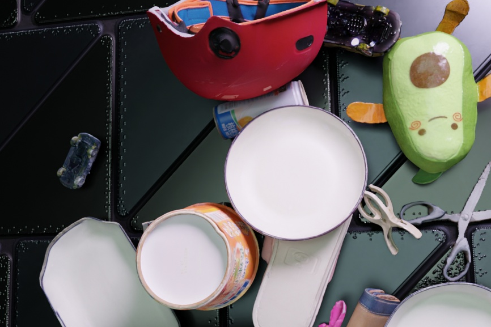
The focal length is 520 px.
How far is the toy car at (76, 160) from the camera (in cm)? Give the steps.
Opposite edges: (89, 134), (66, 187)
Physical size ≈ 9.2 cm
Apparent size = sqrt((89 - 66)^2 + (187 - 134)^2) = 58 px
Distance from the camera = focal length * physical size / apparent size = 520 * 9.2 / 58 = 82.5 cm
